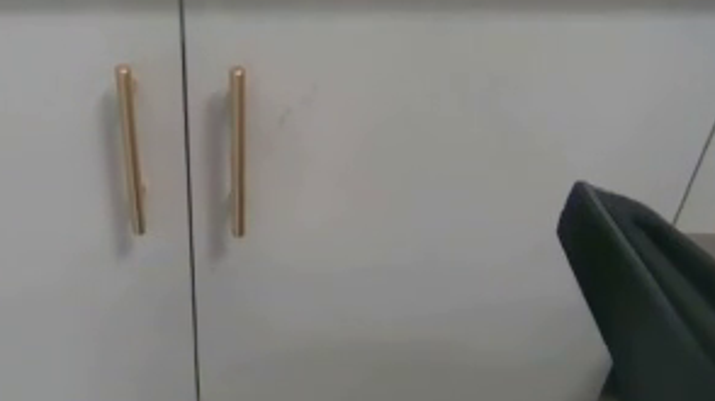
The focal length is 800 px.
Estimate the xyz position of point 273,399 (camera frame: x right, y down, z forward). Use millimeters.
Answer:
(-90, 212, 820)

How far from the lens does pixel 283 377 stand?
2.624ft

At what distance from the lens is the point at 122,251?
67.9cm

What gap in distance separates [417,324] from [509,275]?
3.86 inches

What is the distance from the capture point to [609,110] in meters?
0.652

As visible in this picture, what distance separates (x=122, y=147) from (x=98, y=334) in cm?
24.7

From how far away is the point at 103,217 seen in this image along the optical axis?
0.655 meters

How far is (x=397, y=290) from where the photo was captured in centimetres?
74.0

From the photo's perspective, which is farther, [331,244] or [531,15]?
[331,244]

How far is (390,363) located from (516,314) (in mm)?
131

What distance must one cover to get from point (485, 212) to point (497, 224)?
0.019 metres

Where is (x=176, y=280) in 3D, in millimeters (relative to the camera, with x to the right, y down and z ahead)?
(-168, 74, 708)

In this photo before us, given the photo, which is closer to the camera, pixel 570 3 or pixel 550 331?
pixel 570 3

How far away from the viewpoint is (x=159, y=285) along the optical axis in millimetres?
709

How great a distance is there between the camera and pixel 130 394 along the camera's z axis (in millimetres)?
794

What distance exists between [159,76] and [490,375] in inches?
18.12

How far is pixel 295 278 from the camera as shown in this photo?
28.32 inches

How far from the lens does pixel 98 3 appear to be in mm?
544

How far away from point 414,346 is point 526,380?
13.0 centimetres

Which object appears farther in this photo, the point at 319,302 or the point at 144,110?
the point at 319,302

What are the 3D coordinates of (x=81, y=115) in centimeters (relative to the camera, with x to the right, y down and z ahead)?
(-21.7, -6.8, 59.4)
